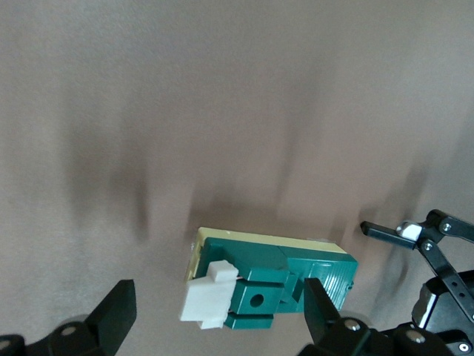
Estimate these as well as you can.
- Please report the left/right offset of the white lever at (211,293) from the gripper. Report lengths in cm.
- left 0.4 centimeters
